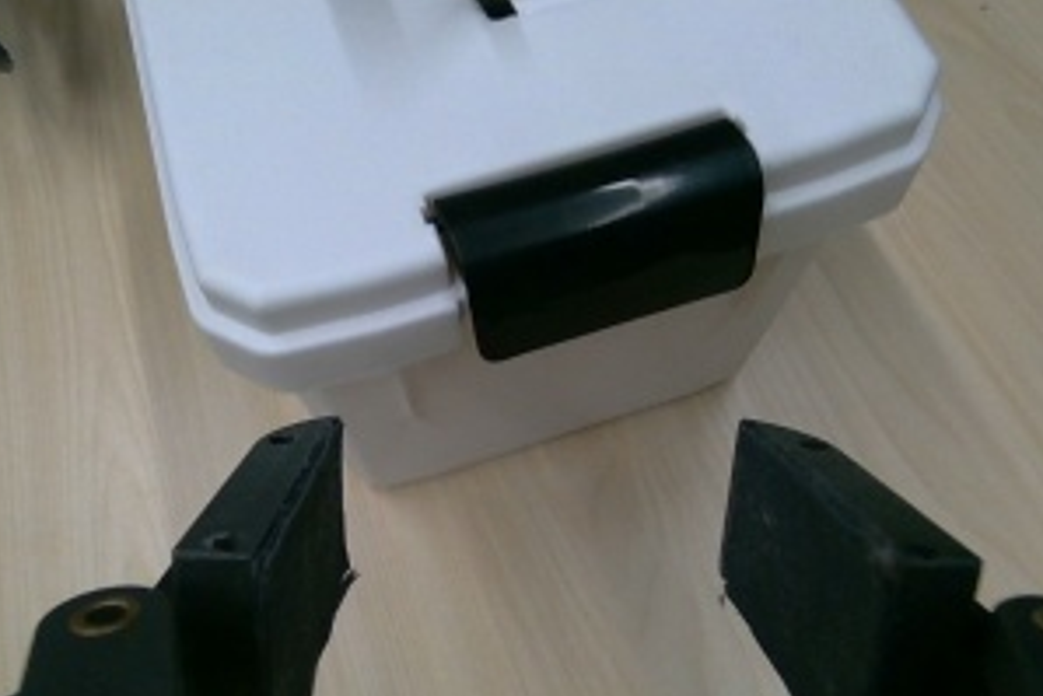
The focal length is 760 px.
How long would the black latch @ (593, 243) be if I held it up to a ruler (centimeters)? 6.6 centimeters.
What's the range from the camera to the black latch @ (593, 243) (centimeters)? 15.9 centimeters.
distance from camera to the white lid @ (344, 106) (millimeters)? 171 millimeters.
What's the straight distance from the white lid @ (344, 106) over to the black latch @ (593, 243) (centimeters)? 6.5 centimeters.
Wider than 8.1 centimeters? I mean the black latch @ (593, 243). Nope.
